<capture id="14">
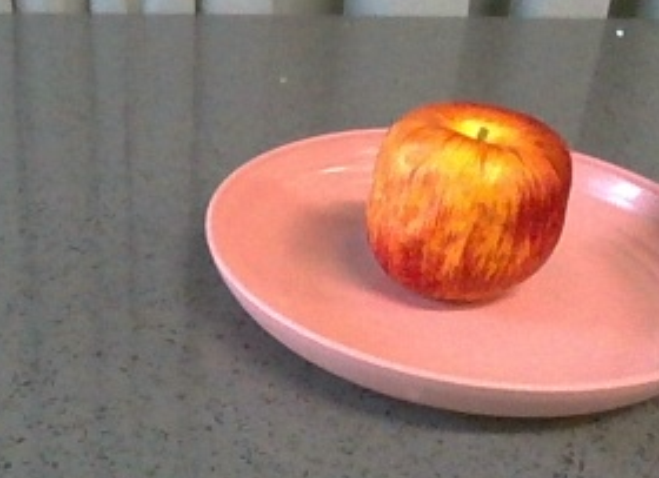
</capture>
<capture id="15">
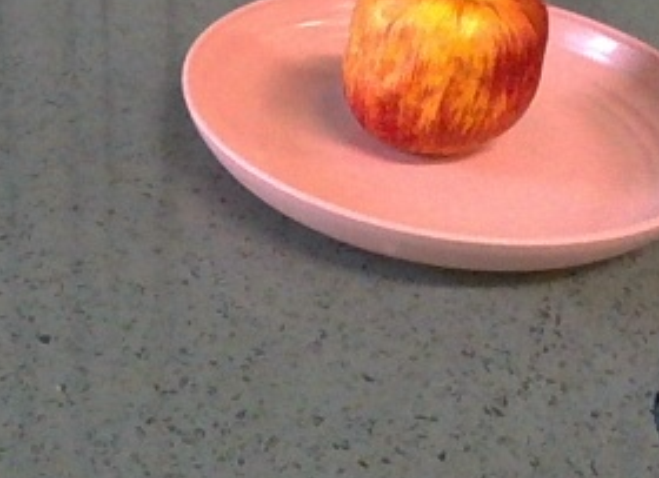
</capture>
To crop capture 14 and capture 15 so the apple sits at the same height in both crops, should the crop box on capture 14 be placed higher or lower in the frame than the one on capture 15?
lower
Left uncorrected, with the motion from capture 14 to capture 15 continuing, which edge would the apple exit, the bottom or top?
top
